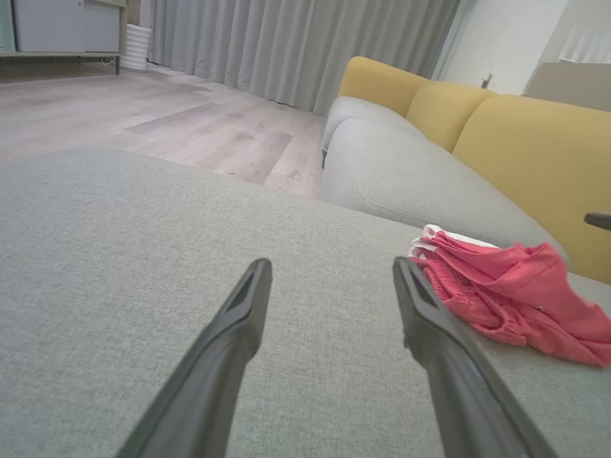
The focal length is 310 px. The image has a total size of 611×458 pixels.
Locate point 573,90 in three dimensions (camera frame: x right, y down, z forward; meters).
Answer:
(1.184, -0.620, 1.266)

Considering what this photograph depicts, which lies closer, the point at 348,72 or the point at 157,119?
the point at 157,119

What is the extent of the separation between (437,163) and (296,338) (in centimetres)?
94.0

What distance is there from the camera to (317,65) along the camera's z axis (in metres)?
3.475

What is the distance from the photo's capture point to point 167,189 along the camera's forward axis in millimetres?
370

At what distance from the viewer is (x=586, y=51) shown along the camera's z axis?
146.3cm

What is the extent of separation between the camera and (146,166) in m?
0.421

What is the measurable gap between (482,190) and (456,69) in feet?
7.985

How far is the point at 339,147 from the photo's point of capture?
1.162 m

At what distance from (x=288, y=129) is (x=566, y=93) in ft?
6.035

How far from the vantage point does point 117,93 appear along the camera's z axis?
2.145 metres

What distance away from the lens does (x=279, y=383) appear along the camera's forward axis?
0.184m

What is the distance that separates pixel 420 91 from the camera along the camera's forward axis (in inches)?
98.05

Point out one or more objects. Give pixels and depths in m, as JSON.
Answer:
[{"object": "yellow backrest", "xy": [559, 159], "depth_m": 0.860}]

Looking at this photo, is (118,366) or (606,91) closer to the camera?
(118,366)

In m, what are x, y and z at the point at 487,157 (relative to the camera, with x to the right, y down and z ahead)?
(0.767, -0.304, 1.259)

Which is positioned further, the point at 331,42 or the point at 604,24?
the point at 331,42

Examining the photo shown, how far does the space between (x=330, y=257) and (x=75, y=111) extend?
1.889m
